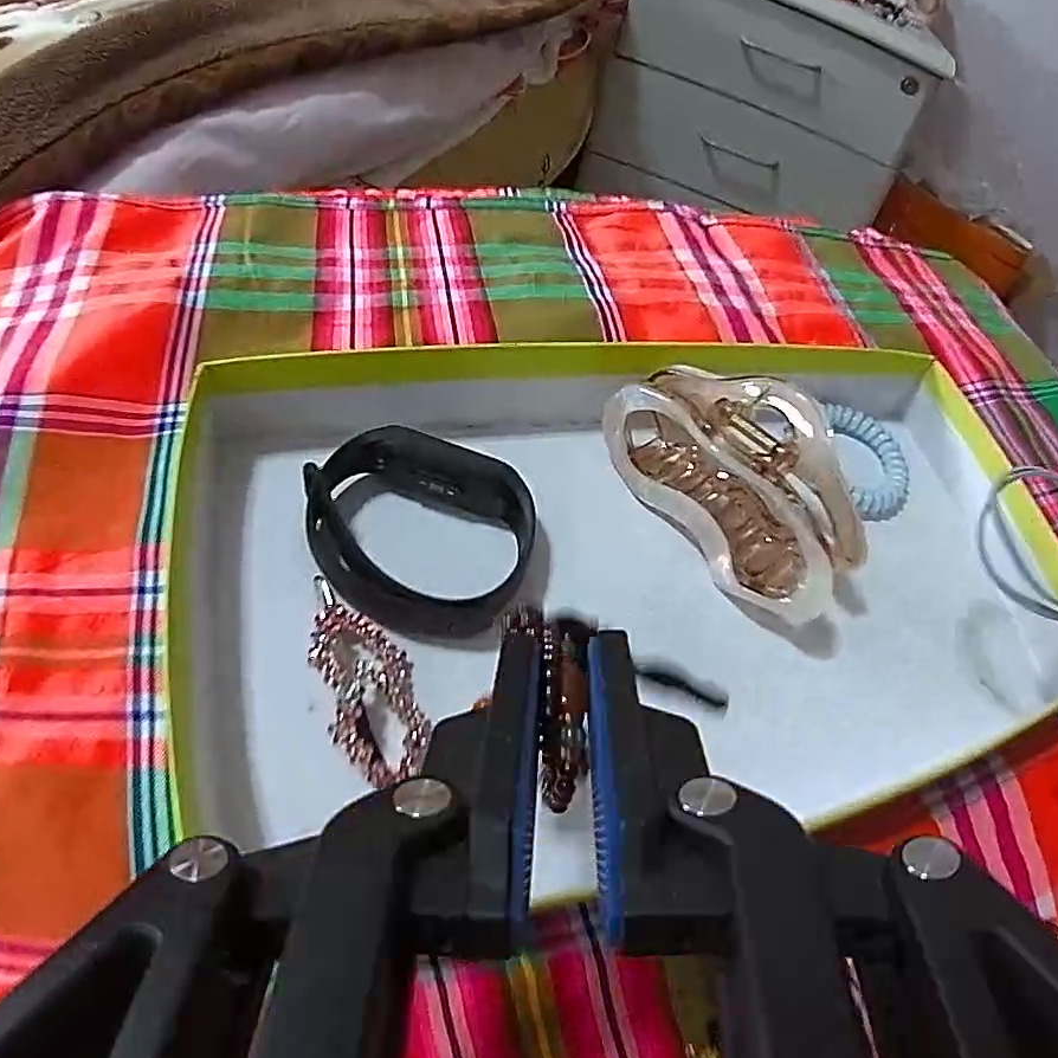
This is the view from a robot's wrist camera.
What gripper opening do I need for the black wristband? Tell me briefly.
Roughly 6.4 cm.
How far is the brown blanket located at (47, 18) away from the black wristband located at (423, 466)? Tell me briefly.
Looks like 68.4 cm.
